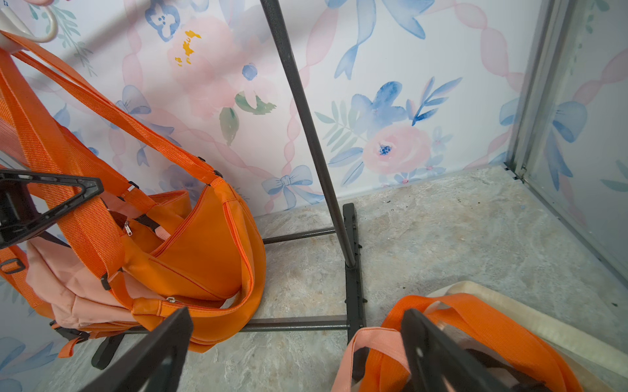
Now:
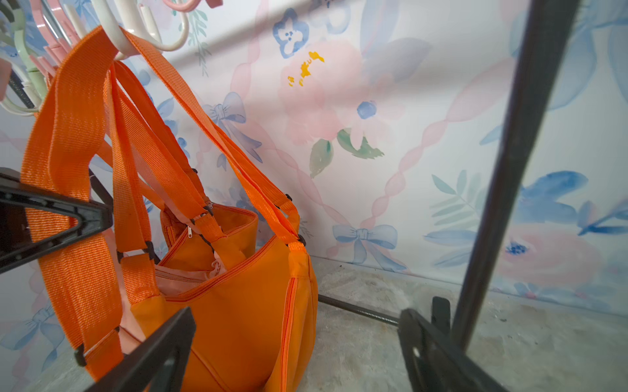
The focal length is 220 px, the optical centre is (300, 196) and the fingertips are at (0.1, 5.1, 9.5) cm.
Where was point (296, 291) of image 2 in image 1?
[230, 210]
